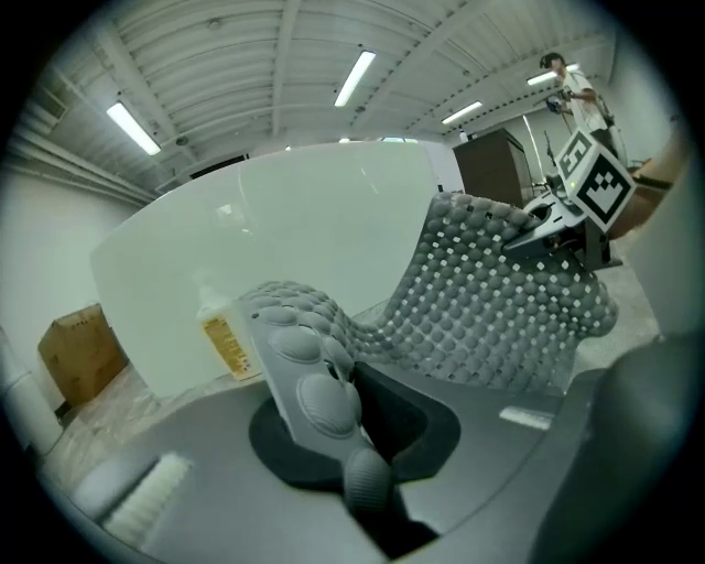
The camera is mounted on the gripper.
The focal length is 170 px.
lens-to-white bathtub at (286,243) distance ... 44cm
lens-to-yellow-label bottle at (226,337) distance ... 34cm
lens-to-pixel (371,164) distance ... 49cm
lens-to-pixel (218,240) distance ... 36cm
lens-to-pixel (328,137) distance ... 300cm
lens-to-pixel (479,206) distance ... 19cm
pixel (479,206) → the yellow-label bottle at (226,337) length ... 57cm
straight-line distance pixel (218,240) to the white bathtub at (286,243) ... 19cm
